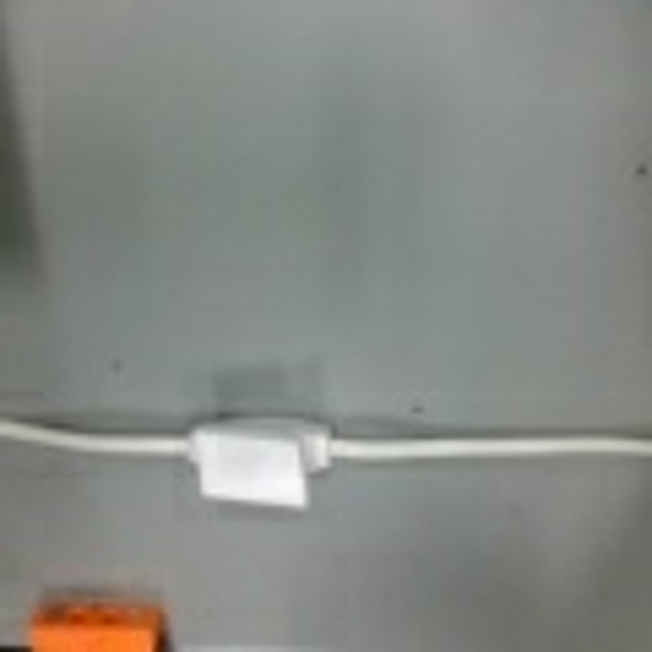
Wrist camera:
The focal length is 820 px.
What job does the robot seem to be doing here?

It may be handling or inspecting a cable, but no action is clearly under way.

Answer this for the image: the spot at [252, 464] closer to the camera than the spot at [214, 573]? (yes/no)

yes

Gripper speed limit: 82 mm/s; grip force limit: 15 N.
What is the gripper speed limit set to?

82 mm/s

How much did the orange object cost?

The photo can't show its price, so I can't tell.

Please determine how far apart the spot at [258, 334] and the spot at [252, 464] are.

5.1 cm

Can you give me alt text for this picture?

A blurry view of a white cable with a pale tag, stretched across a grey surface.

